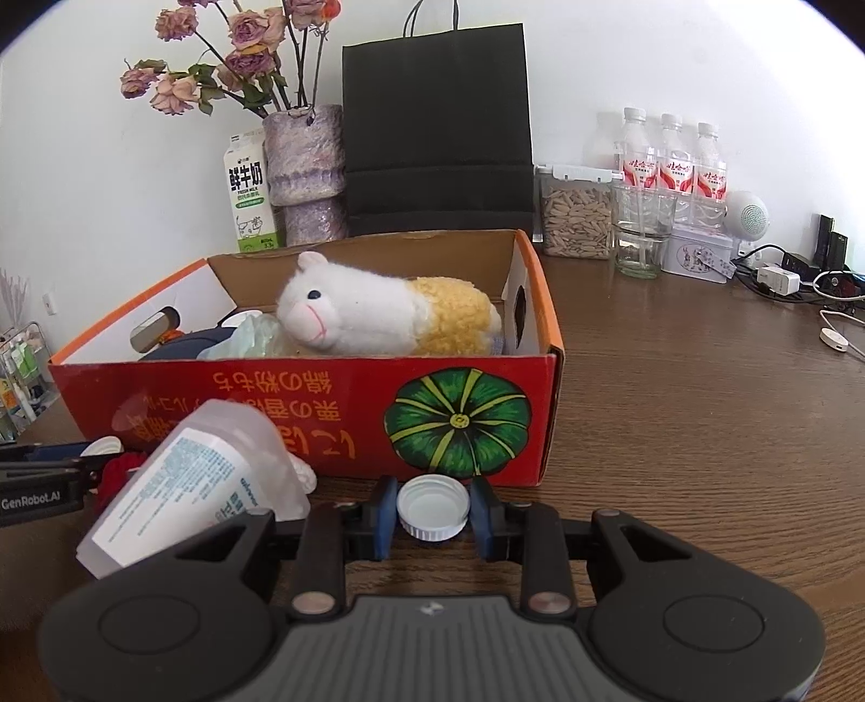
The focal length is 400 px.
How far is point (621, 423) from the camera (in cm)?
21.4
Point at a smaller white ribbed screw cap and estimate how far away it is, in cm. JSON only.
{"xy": [433, 506], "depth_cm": 12.7}
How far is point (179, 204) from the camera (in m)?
0.678
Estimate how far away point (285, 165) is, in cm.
48.7
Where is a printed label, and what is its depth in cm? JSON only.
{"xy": [200, 486], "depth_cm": 10.1}
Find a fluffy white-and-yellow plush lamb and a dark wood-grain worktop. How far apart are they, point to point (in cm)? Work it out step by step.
Fluffy white-and-yellow plush lamb: at (379, 314), depth ≈ 19.4 cm
Dark wood-grain worktop: at (703, 432), depth ≈ 20.0 cm
Difference across the image ≈ 19.8 cm
Depth difference = 20.0 − 19.4 = 0.6 cm
Total distance = √(difference across the image² + depth difference²) = √(19.8² + 0.6²) = 19.8 cm
